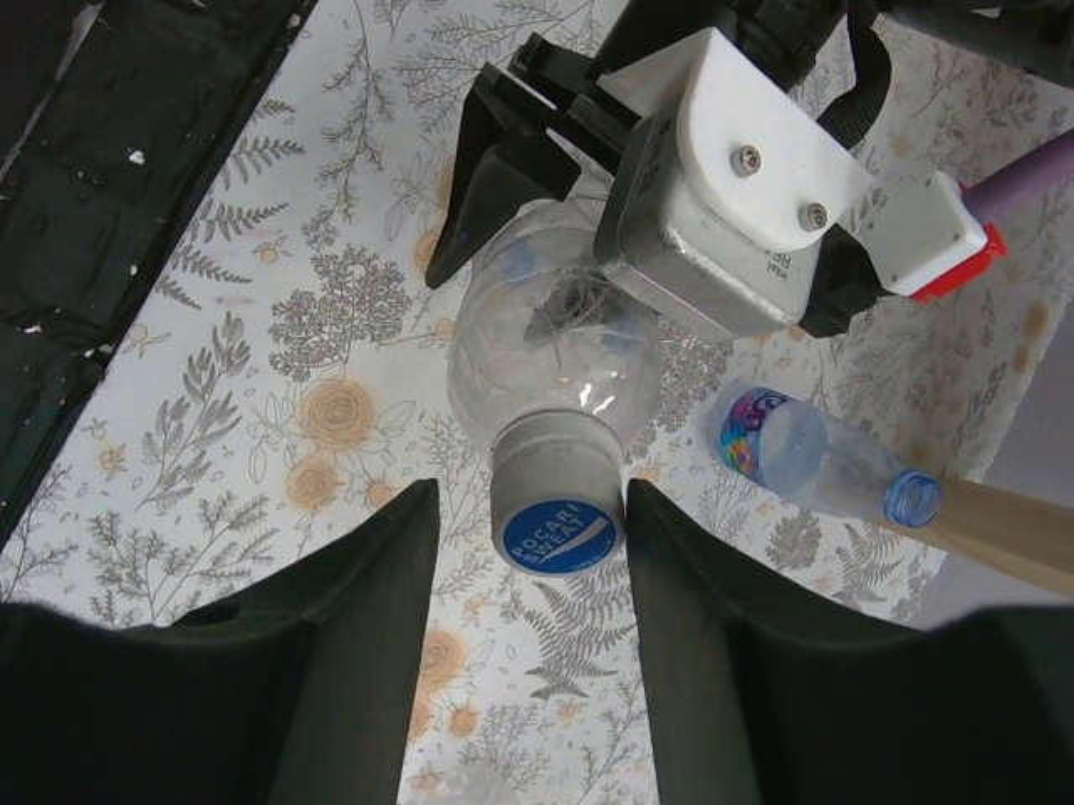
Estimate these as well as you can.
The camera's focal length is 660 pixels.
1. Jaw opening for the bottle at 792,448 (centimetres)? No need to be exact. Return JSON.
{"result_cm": 6}
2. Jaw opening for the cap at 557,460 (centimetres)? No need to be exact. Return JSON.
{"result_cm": 3}
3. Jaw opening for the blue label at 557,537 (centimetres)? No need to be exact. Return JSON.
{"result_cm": 2}
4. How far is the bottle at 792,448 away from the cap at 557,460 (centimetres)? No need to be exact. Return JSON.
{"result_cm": 31}
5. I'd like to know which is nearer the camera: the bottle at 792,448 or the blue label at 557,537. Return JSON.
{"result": "blue label"}
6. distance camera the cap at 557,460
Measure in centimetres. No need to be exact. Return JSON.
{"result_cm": 13}
